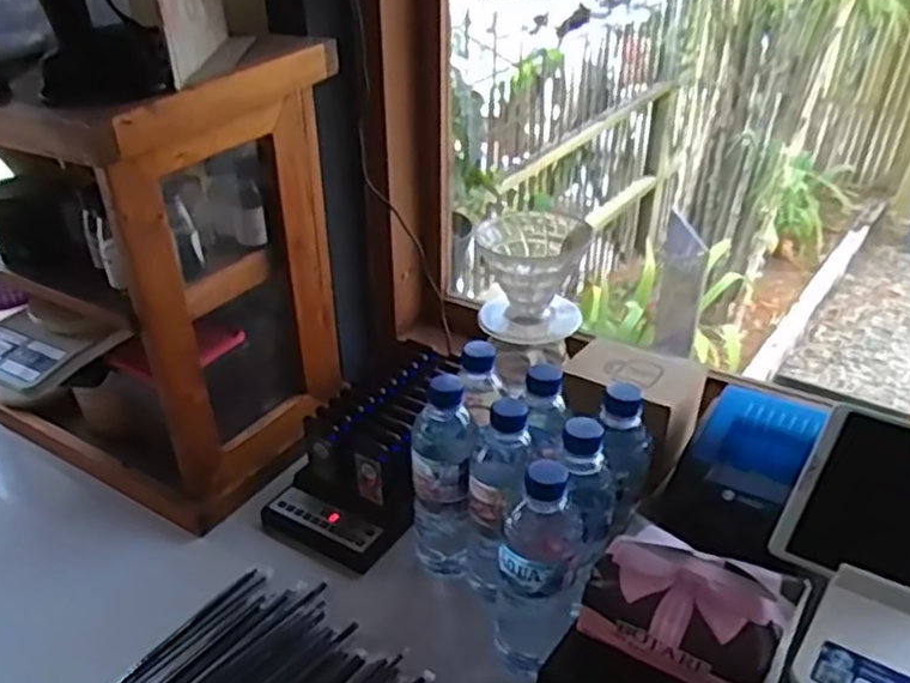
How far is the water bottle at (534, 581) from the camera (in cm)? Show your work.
Edges: (558, 461), (516, 672)
True size ≈ 18.3 cm
Size in pixels = √((558 − 516)² + (672 − 461)²) = 215 px
Focal length ≈ 770 px
Distance = focal length × true size / size in pixels = 770 × 18.3 / 215 = 65.5 cm
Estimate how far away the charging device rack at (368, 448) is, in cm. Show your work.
Edges: (431, 351), (321, 556)
True size ≈ 26.7 cm
Size in pixels = √((431 − 321)² + (556 − 351)²) = 233 px
Distance = focal length × true size / size in pixels = 770 × 26.7 / 233 = 88.2 cm
